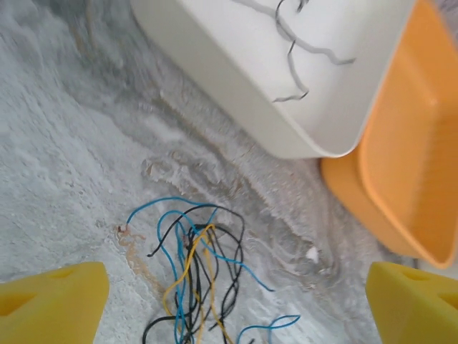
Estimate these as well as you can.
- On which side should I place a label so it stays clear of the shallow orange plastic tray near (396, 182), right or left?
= left
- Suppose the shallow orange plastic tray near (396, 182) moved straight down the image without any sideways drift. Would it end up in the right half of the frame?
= yes
